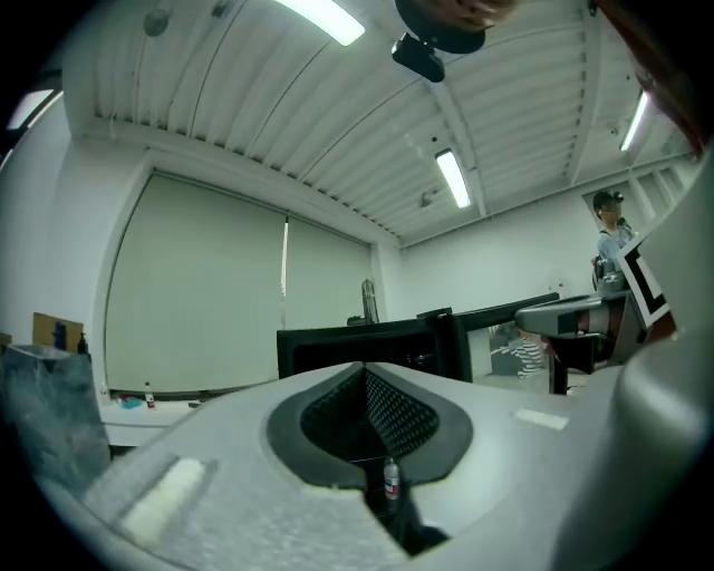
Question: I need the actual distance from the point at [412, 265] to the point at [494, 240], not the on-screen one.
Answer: 174 centimeters

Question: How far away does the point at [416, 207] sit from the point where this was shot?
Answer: 273 centimeters

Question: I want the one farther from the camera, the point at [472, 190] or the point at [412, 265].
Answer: The point at [412, 265]

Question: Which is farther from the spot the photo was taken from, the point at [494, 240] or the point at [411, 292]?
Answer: The point at [411, 292]

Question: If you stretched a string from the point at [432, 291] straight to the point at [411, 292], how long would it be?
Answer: 47 centimeters

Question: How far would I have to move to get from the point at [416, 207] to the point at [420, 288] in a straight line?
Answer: 162 centimeters

